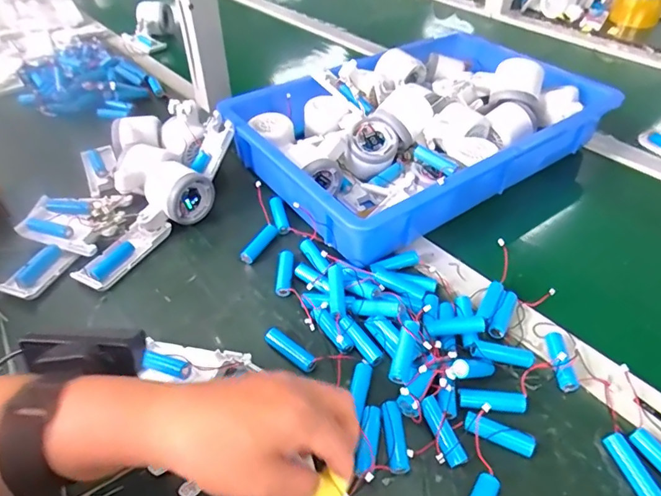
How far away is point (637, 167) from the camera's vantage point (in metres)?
0.613

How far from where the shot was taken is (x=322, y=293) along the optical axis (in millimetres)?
444

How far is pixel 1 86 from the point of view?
772 millimetres

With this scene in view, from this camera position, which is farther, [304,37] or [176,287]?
[304,37]

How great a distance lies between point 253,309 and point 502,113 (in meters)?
0.384

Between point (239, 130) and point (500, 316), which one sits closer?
point (500, 316)

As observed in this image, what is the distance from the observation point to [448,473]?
34.3 cm

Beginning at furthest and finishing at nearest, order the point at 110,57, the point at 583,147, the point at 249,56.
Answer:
the point at 249,56 > the point at 110,57 > the point at 583,147

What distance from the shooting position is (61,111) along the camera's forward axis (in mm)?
717

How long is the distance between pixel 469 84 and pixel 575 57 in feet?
1.925

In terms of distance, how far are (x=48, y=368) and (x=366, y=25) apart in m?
1.569

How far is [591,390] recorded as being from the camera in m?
0.382

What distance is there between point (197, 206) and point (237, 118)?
126mm

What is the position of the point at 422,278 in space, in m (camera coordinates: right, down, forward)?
(0.089, 0.029, 0.461)

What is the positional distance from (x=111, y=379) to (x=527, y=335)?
1.103ft

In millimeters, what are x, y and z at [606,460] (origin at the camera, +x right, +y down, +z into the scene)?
(202, 155, 347)

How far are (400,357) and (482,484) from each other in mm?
102

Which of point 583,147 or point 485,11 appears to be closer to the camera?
point 583,147

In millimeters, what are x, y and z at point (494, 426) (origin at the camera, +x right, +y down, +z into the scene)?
(122, 132, 353)

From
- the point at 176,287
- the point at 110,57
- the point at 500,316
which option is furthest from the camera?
the point at 110,57

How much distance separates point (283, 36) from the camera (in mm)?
1236

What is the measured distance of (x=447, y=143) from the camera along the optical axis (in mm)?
570

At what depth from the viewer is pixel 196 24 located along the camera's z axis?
60.9cm
